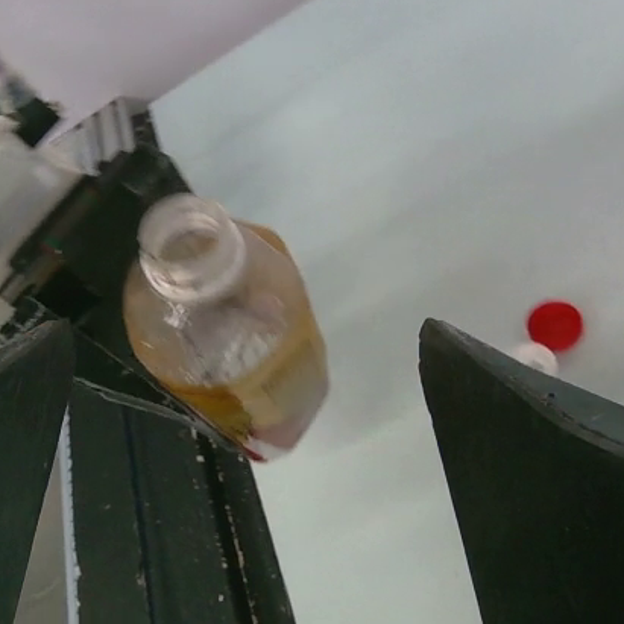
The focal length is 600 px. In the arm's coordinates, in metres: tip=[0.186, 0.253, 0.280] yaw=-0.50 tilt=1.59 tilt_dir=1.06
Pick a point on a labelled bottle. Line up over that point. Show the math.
Labelled bottle: at (220, 324)
Going straight down, the gripper lands at: (452, 567)
Gap right in the image ≈ -0.021 m
Gap up in the image ≈ 0.023 m
Image right, in the arm's axes = (cos(yaw), sin(yaw)) = (cos(-0.50), sin(-0.50)) = (0.878, -0.479)
Image up, in the arm's axes = (-sin(yaw), cos(yaw)) = (0.479, 0.878)
Move = gap right × image right + gap up × image up = -0.021 × (0.878, -0.479) + 0.023 × (0.479, 0.878) = (-0.007, 0.030) m
Goal = tip + move = (0.186, 0.253) + (-0.007, 0.030) = (0.179, 0.283) m
Distance to move = √((-0.007)² + 0.030²) = 0.031 m
Lined up before moving (within 0.02 m)? 0.031 ≥ 0.02, so no
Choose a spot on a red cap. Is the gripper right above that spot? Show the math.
Red cap: at (554, 324)
Going straight down, the gripper lands at: (452, 567)
Gap right in the image ≈ 0.095 m
Gap up in the image ≈ 0.129 m
Image right, in the arm's axes = (cos(yaw), sin(yaw)) = (cos(-0.50), sin(-0.50)) = (0.878, -0.479)
Image up, in the arm's axes = (-sin(yaw), cos(yaw)) = (0.479, 0.878)
Move = gap right × image right + gap up × image up = 0.095 × (0.878, -0.479) + 0.129 × (0.479, 0.878) = (0.145, 0.068) m
Goal = tip + move = (0.186, 0.253) + (0.145, 0.068) = (0.331, 0.321) m
Distance to move = √(0.145² + 0.068²) = 0.160 m
Lined up (within 0.02 m)? 0.160 ≥ 0.02, so no
